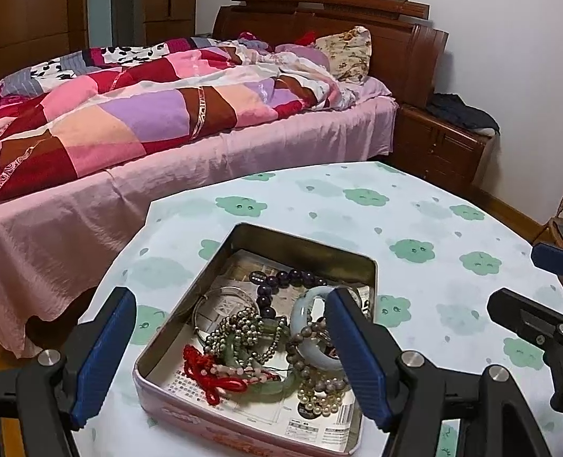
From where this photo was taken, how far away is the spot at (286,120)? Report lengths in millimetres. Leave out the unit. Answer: 1197
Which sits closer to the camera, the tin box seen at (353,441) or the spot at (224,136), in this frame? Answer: tin box seen at (353,441)
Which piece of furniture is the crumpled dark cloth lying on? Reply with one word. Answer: Nightstand
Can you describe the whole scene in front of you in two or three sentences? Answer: I'm in a bedroom, facing an open metal box full of beaded strings, bangles and a red cord, set on a white cloth with green cloud-like patches. Behind it is a wooden bed with a pink sheet and a colourful patchwork-style cover. A wooden nightstand stands beside the bed, and my gripper's dark blue and black fingers show at the edges.
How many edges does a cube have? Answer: Twelve edges
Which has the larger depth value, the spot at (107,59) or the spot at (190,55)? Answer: spot at (107,59)
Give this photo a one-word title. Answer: Jewelry
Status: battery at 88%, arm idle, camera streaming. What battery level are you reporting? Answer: My battery level is 88%.
